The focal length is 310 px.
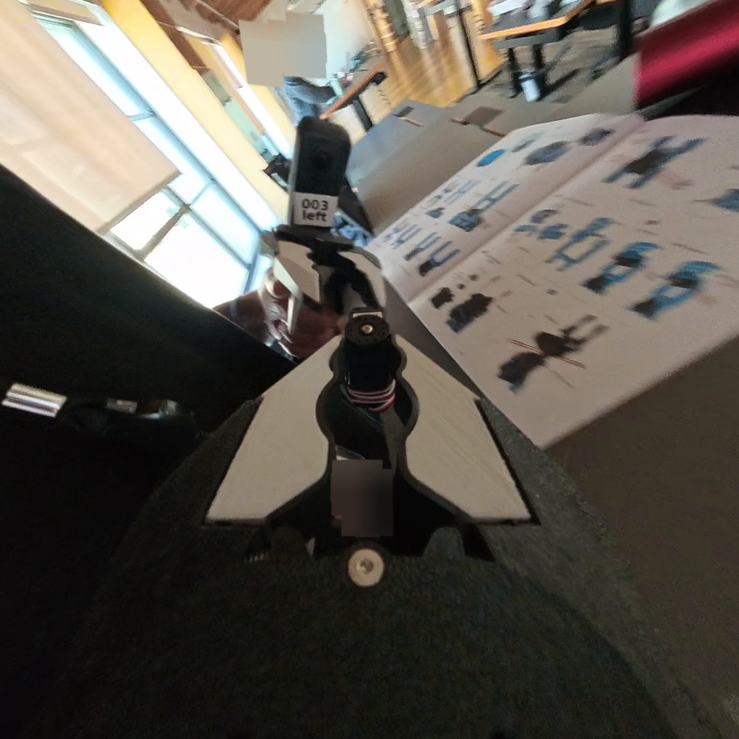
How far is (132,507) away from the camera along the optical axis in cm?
19.1

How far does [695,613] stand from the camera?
12.8 centimetres

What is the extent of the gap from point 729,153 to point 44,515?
0.504 m

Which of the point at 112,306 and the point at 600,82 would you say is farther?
the point at 600,82

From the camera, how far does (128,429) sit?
0.203 meters

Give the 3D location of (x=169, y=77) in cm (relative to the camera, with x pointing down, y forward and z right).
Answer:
(-313.5, 333.4, -215.0)

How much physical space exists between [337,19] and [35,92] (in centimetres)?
489.1

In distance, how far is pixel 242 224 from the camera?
163.74 inches

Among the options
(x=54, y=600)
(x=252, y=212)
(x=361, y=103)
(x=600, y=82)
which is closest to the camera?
(x=54, y=600)

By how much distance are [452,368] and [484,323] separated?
0.050 m

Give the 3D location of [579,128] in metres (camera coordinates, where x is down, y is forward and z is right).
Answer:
(-0.270, 0.347, 0.235)

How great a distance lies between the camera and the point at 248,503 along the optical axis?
0.066 m

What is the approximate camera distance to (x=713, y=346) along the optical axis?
175mm

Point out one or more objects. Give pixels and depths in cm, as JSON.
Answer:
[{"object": "servo", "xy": [366, 359], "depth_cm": 14.3}]

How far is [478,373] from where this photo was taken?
249 millimetres

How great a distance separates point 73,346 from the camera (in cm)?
20.4

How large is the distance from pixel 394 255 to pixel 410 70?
626.4 centimetres

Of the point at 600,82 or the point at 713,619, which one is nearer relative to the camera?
the point at 713,619
